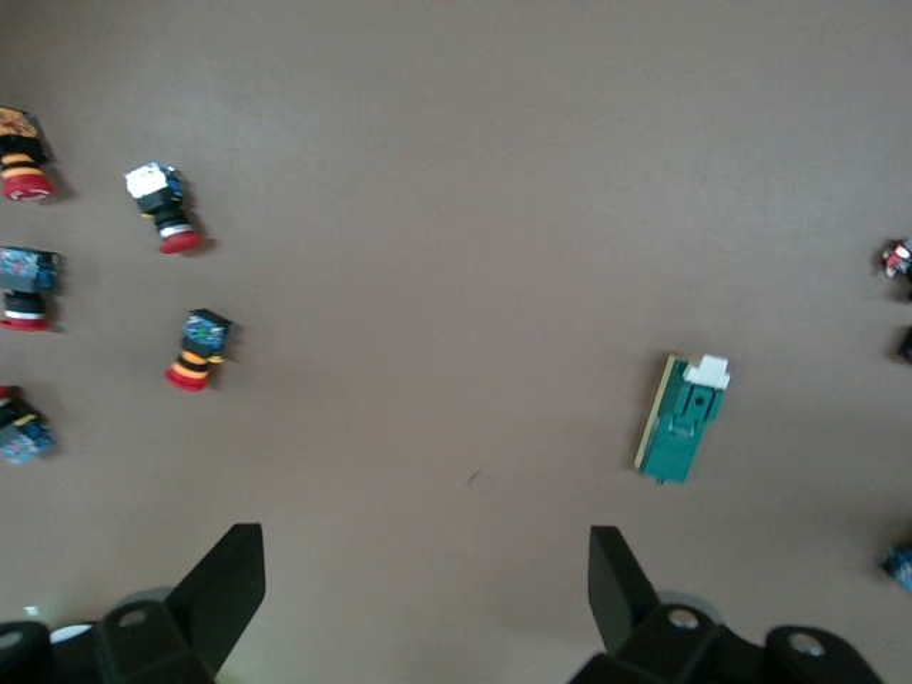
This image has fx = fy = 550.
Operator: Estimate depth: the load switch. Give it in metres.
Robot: 0.514 m
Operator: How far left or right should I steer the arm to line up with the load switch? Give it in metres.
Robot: 0.219 m right
